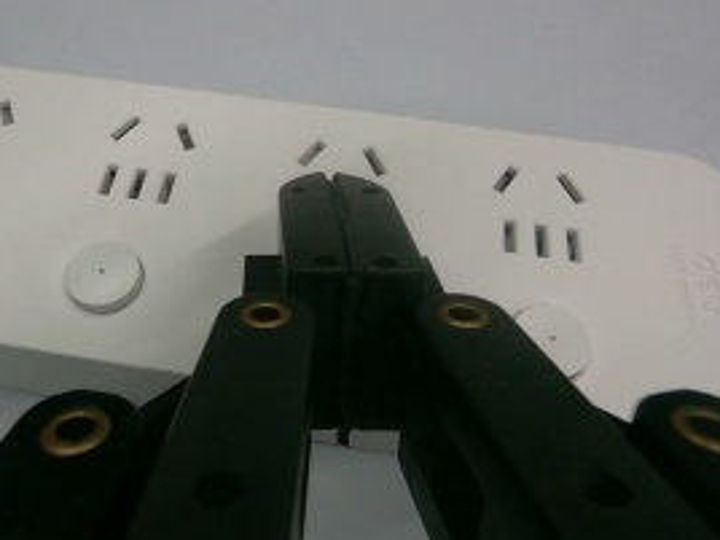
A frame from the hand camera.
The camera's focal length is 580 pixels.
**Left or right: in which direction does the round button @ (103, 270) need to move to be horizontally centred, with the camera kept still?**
right

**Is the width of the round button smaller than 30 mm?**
yes

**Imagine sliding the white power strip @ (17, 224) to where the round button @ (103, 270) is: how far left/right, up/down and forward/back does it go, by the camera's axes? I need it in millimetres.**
20 right / 9 down / 7 back

